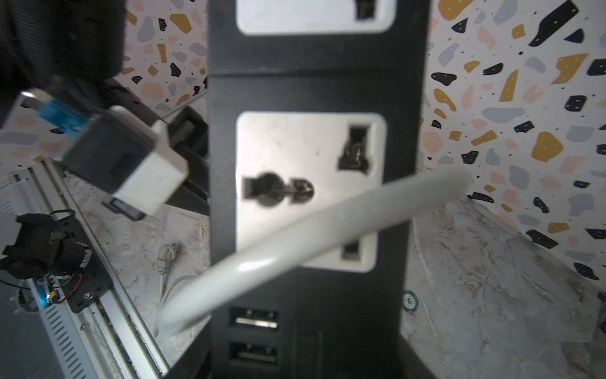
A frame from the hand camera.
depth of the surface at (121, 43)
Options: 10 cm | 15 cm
15 cm
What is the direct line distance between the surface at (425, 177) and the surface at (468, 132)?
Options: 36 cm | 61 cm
61 cm
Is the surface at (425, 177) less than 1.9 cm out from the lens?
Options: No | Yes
No
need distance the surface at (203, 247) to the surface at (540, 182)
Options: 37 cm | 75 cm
75 cm
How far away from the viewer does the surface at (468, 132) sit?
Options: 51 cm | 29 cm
51 cm
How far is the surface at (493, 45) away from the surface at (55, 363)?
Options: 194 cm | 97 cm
97 cm
